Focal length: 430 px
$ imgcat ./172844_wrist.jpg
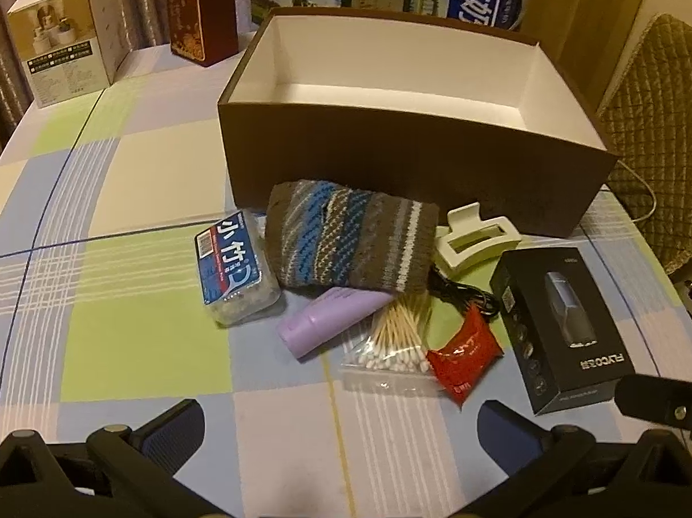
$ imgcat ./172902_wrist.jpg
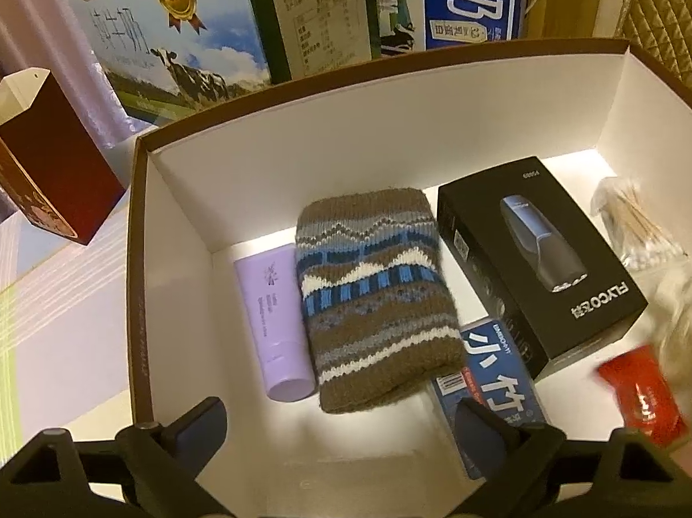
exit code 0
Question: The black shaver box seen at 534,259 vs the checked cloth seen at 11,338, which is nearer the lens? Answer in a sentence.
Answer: The black shaver box is closest.

